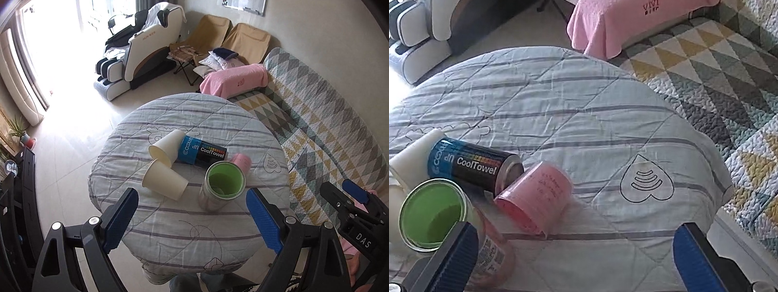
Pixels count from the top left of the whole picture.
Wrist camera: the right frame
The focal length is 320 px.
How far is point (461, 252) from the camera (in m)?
0.099
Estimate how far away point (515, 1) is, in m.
1.978
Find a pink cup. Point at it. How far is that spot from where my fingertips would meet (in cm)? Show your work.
Where the fingertips would meet: at (576, 233), depth ≈ 12.9 cm
Pink cup: at (536, 197), depth ≈ 31.8 cm
Ahead = object depth − fingertip depth = 31.8 − 12.9 = 18.9 cm
Right of the fingertips ≈ -3.9 cm
Down from the fingertips ≈ 1.6 cm
Total distance = √(ahead² + right² + down²) = √(18.9² + (-3.9)² + 1.6²) = 19.4 cm
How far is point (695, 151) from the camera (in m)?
0.397
